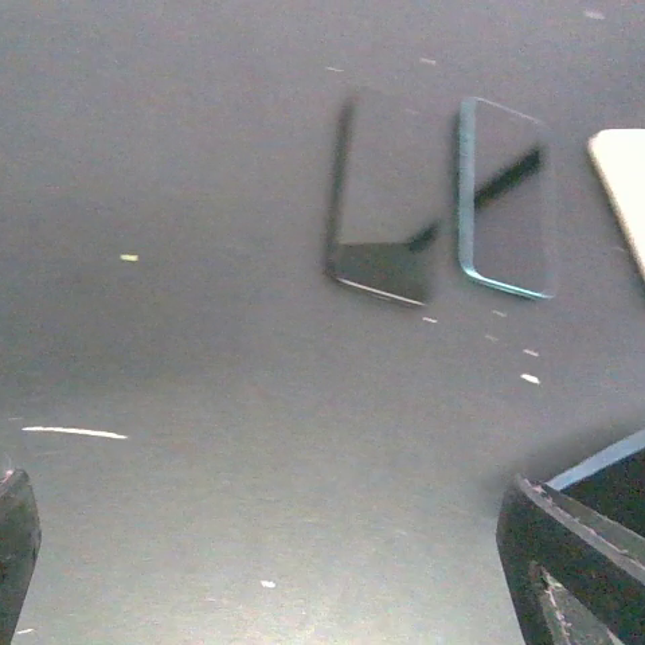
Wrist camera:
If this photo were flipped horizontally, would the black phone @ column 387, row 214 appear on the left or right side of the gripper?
left
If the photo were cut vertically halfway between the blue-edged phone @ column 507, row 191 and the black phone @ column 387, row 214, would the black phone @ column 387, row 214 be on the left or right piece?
left
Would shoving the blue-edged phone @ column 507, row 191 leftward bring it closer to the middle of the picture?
yes
